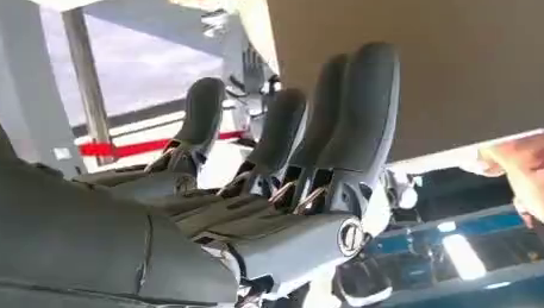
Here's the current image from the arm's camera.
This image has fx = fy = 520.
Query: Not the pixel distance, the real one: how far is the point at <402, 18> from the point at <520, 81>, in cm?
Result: Around 7.3 cm, point to point.
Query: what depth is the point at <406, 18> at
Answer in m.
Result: Somewhere near 0.282 m.
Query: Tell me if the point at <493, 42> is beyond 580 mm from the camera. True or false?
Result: false
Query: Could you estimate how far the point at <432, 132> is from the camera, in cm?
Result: Roughly 26.5 cm from the viewpoint.
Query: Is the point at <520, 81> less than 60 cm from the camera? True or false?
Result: true
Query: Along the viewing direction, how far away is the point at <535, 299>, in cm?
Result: The depth is 425.7 cm.
